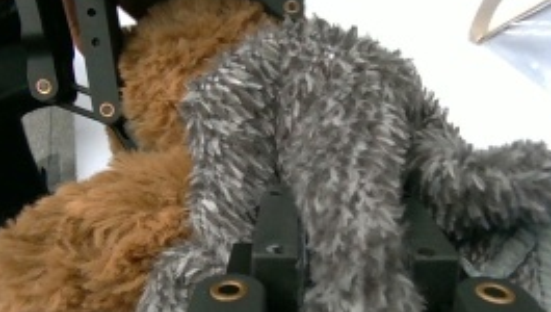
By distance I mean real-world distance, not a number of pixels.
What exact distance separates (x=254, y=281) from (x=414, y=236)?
0.099 ft

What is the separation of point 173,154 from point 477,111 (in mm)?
188

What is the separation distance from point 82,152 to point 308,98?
0.912 ft

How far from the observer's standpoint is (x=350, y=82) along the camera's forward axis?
10.6cm

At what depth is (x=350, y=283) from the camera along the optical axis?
0.071 metres

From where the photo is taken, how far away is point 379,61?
0.118 metres

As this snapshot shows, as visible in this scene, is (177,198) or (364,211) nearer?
(364,211)

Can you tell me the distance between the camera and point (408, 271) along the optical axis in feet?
0.242

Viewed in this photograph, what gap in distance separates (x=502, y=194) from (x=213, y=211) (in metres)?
0.059

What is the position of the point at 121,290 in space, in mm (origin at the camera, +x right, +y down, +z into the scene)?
(-44, 39, 129)

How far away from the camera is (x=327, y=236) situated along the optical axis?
0.078 metres

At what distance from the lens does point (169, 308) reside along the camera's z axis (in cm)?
8.7

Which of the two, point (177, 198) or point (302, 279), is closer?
point (302, 279)

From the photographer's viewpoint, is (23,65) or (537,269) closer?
(537,269)

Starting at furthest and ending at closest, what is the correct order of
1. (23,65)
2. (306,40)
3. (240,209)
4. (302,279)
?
(23,65), (306,40), (240,209), (302,279)

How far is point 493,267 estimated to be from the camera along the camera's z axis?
0.090 m

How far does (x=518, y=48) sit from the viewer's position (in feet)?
0.935

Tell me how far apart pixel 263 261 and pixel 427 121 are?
62mm

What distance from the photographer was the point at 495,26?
29.7 cm

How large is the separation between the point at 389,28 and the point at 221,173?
0.269m

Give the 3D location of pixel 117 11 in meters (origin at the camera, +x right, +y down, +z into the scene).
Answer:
(-0.058, -0.053, 0.173)

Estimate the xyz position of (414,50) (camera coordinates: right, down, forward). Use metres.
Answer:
(0.096, -0.072, 0.311)

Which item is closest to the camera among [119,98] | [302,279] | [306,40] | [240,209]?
[302,279]
